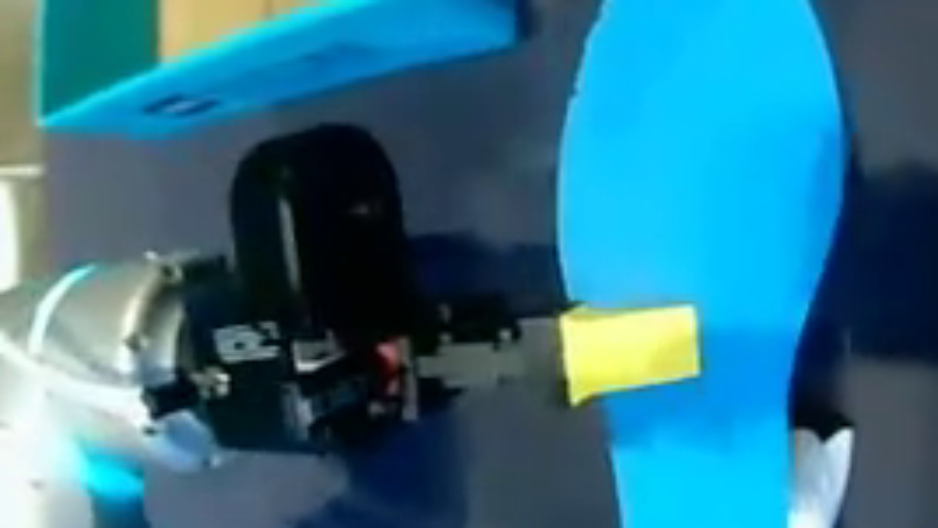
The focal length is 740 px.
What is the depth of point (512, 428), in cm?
51.9
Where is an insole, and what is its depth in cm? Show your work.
Position in the image: (705, 145)
Opposite edges: (563, 267), (805, 305)
Size in pixels = √((805 - 563)² + (305 - 267)²) = 245 px
Real size ≈ 7.5 cm
Depth = focal length × real size / size in pixels = 740 × 7.5 / 245 = 22.7 cm
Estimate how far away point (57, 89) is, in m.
0.50
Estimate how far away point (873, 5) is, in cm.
38.5
